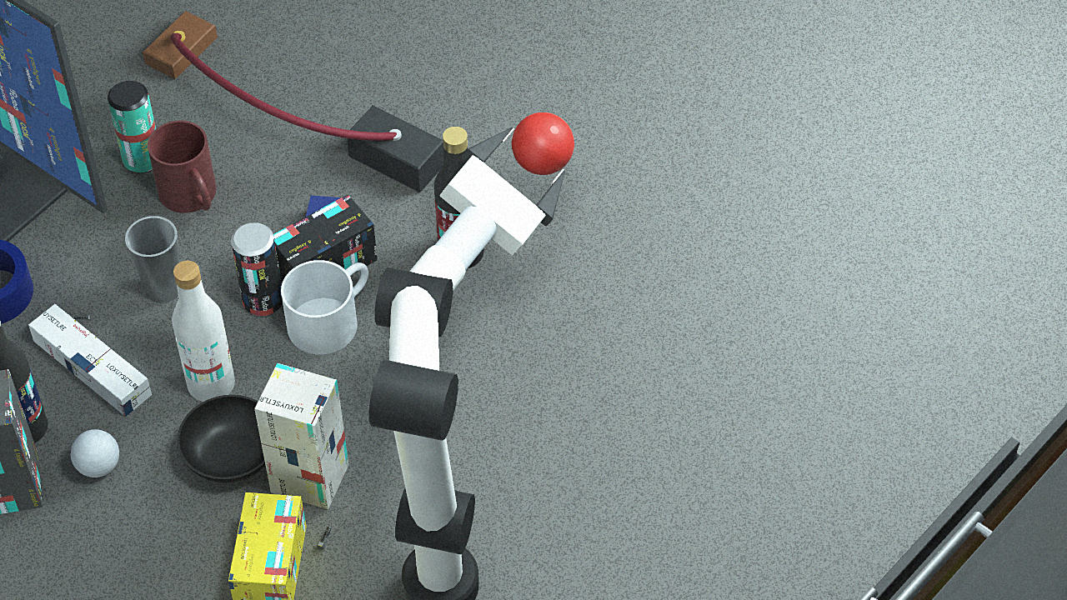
### Work out how far the box at (268, 547) is from the camera's viewpoint. Give it in meters.
2.50 m

### What distance separates the ball at (94, 453) from the camera in meters?
2.60 m

### Looking at this photo, what's the depth of the cup at (155, 256) in meters?
2.70 m

### How much extra depth does the surface at (616, 64) have over the surface at (39, 503) in meters?
0.43 m

